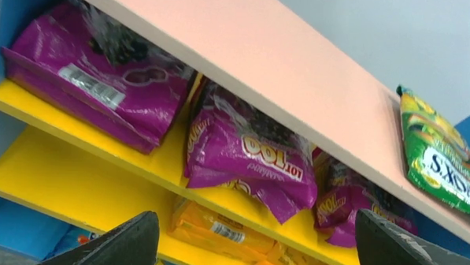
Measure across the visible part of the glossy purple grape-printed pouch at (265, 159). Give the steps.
True span ≈ 12.7 cm
Edges: (190, 130), (314, 178)
Span in pixels = √((314 − 190)² + (178 − 130)²) = 133 px
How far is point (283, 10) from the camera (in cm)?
37.2
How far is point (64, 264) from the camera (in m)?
0.09
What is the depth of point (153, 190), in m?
0.46
